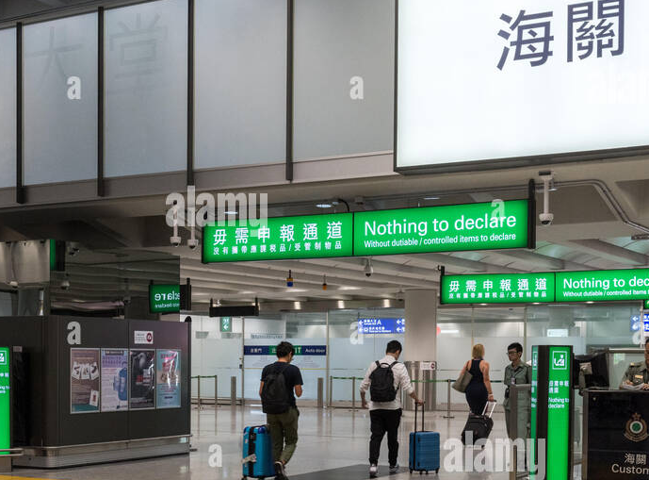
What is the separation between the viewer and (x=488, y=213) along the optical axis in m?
12.6

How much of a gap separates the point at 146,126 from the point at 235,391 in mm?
27885

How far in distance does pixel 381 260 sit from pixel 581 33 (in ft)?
55.5

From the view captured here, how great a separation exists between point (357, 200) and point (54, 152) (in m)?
4.46

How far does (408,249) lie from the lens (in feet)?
42.9

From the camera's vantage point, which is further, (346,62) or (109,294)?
(109,294)

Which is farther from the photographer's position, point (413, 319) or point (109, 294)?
point (413, 319)

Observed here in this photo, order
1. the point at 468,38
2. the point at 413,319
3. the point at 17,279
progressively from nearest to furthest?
the point at 468,38 < the point at 17,279 < the point at 413,319

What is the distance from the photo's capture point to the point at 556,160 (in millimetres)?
12269

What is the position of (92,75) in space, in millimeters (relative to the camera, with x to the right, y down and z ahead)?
(-3257, -2310, 15105)

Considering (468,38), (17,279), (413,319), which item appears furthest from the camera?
(413,319)

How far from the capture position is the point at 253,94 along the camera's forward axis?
14.1 m

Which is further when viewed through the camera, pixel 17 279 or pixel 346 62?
pixel 17 279

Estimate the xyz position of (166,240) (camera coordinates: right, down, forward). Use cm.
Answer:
(-257, 1, 1752)

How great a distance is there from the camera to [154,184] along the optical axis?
47.9 feet

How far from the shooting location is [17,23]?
15.5 metres

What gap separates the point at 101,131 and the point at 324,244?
3841mm

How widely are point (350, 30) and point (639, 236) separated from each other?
27.2 feet

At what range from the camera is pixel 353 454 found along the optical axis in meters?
18.3

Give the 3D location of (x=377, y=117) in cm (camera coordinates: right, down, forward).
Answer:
(63, -149, 1342)

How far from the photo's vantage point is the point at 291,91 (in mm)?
13796

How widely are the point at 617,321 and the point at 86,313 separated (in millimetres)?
25132

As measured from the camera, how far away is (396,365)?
14597mm
